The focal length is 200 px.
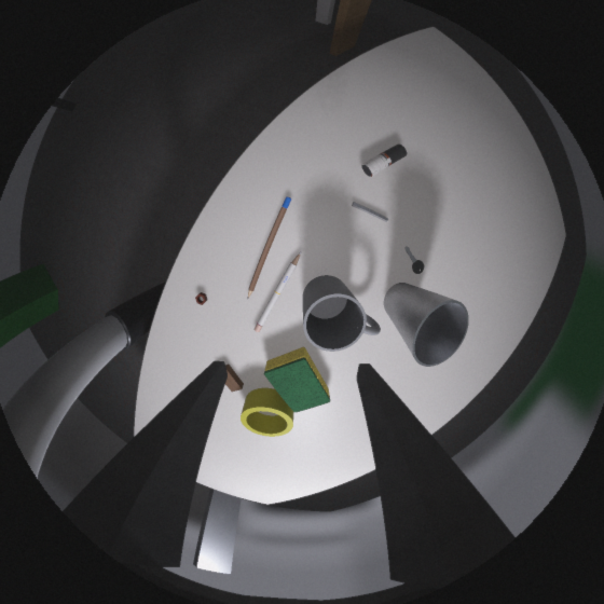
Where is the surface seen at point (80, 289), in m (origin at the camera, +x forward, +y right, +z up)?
(0.986, -2.036, 0.114)

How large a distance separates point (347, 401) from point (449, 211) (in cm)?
39.1

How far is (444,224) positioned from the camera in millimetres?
239

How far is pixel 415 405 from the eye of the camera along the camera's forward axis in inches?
14.71

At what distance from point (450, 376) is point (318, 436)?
34.3 centimetres

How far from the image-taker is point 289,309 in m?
0.284

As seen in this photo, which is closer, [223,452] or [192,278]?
[192,278]

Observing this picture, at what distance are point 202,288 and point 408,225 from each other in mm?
317

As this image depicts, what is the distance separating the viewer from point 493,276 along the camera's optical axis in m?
0.266

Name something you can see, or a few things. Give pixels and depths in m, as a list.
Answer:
- pen [277, 292]: 0.265 m
- sponge [298, 380]: 0.287 m
- mug [333, 315]: 0.284 m
- key [416, 263]: 0.258 m
- nut [198, 300]: 0.273 m
- cup [436, 328]: 0.224 m

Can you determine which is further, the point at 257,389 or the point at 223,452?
the point at 223,452

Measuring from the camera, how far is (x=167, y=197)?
82.7 centimetres

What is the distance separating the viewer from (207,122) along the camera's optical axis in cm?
68.1

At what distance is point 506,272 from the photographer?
0.859ft

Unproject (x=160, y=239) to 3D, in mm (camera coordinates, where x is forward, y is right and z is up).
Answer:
(908, -825, 361)

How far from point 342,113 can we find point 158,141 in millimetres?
1268

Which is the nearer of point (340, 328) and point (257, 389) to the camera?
point (340, 328)

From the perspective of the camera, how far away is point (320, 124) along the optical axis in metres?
0.192
